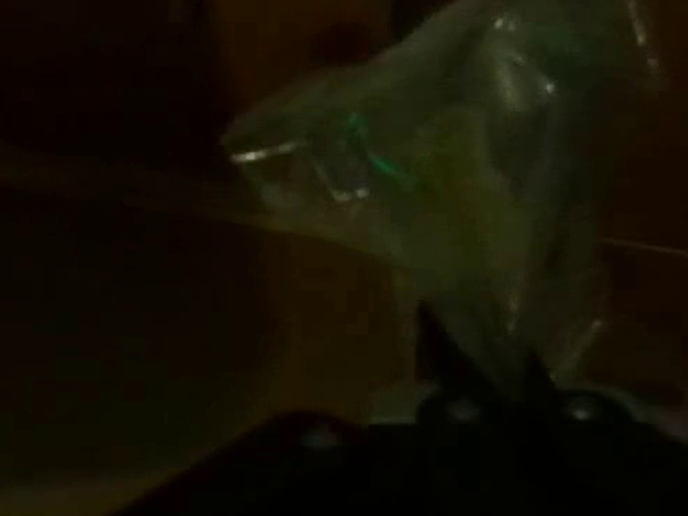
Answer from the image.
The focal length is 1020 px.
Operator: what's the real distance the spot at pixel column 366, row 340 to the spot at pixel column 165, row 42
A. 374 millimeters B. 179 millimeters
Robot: B.
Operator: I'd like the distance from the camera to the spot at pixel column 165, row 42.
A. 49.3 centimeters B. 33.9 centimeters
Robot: A.
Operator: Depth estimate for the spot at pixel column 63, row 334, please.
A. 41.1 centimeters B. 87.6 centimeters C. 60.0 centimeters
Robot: A.
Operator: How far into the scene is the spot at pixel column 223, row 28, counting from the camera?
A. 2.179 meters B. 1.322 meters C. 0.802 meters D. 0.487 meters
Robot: D.
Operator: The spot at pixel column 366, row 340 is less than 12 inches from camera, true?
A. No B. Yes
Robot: A.
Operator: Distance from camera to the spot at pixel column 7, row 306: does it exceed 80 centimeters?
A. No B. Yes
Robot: A.
